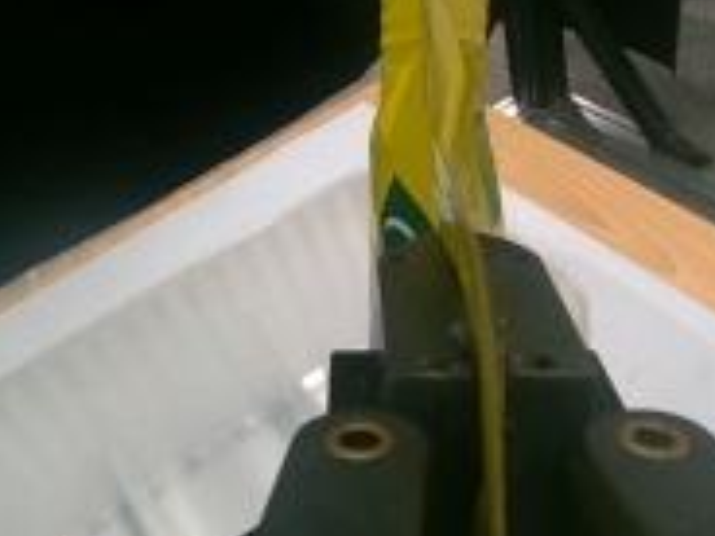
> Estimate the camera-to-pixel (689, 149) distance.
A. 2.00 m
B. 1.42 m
B
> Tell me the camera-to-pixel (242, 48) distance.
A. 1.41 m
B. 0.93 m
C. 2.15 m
A
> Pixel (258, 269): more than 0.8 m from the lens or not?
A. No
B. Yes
A
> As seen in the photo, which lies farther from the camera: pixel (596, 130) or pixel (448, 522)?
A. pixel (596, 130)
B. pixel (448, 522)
A
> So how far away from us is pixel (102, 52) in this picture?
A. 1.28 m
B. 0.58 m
A
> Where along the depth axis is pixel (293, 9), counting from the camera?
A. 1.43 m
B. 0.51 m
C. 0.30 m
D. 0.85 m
A
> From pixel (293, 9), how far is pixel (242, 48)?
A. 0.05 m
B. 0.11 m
B
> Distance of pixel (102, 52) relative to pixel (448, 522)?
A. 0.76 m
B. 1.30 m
B
